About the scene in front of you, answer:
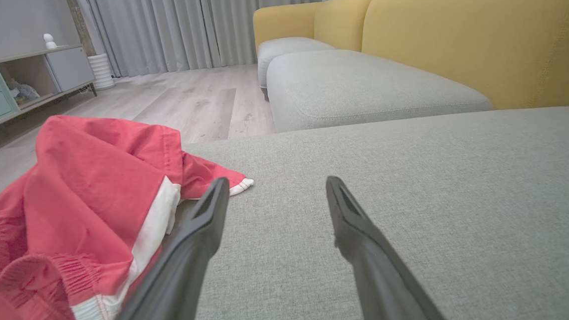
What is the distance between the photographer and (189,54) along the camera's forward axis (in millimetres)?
3434

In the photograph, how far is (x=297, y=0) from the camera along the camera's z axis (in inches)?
130.64

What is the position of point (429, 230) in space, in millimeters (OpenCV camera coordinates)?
(132, 64, 222)

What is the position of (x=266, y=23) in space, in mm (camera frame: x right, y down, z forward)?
(-209, -1547, 2758)

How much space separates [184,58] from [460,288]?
3954mm

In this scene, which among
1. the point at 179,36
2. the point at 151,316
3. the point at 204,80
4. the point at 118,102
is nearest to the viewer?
the point at 151,316

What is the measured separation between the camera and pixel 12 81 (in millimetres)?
1767

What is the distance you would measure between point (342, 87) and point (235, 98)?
1.454 meters

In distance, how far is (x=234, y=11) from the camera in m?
3.271

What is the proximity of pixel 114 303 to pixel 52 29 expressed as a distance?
3438 mm

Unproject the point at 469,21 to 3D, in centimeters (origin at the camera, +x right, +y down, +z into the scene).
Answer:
(59.4, -44.6, 78.0)

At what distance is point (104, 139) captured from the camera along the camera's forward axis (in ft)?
0.809

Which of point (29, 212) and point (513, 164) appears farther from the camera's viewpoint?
point (513, 164)

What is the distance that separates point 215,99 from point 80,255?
6.624ft

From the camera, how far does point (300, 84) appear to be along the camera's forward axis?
0.849 m

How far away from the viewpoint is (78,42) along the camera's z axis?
2619mm

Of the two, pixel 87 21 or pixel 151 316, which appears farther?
pixel 87 21

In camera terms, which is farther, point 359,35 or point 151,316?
point 359,35

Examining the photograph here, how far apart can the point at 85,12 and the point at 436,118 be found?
4.079m

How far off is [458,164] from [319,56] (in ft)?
3.573

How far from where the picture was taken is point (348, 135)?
0.412 m

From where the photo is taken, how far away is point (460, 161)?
0.310 metres

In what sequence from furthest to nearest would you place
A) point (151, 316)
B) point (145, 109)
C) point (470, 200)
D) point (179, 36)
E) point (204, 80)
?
point (179, 36) > point (204, 80) > point (145, 109) > point (470, 200) > point (151, 316)
